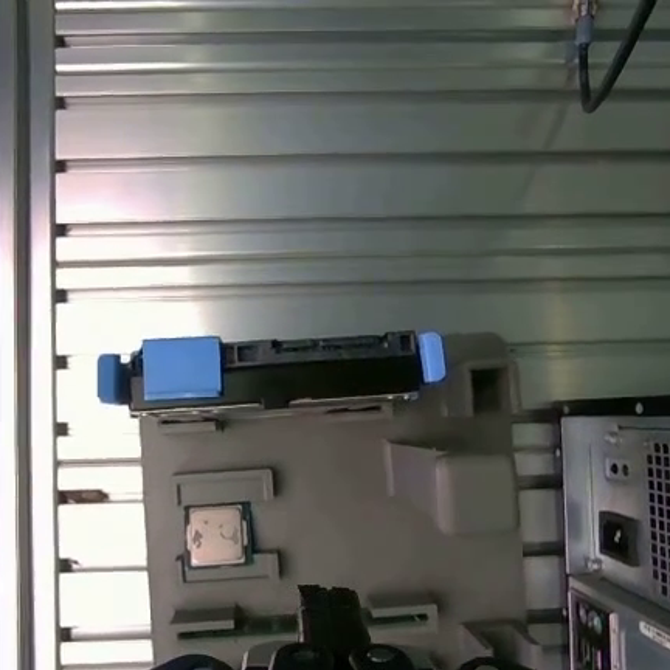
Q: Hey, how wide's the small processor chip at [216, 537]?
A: 3.7 centimeters
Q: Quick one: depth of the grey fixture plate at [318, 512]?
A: 35.3 centimeters
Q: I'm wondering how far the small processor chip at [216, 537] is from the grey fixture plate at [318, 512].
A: 6.0 centimeters
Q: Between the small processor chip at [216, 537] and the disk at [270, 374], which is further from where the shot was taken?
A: the small processor chip
